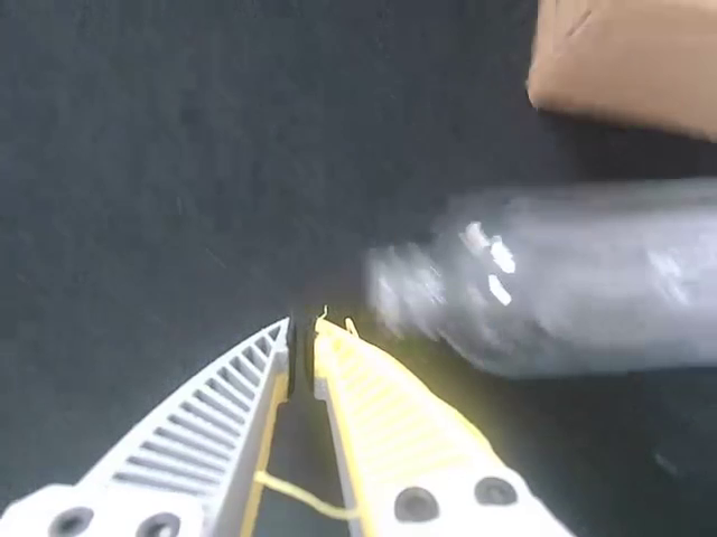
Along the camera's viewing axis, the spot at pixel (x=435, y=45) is 17 centimetres out.
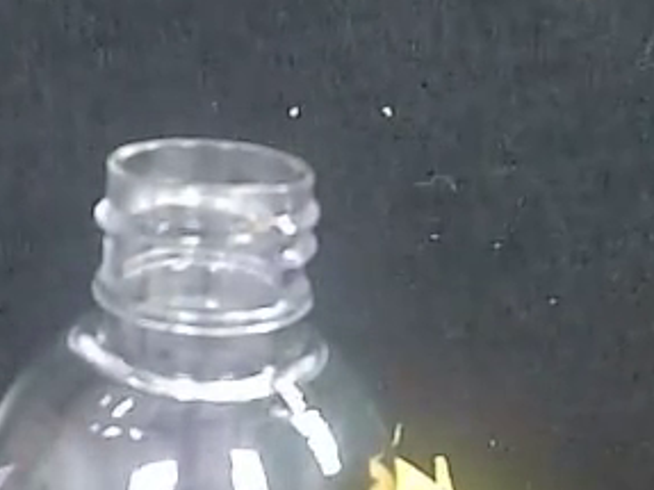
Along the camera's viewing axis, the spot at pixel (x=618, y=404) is 19 centimetres out.
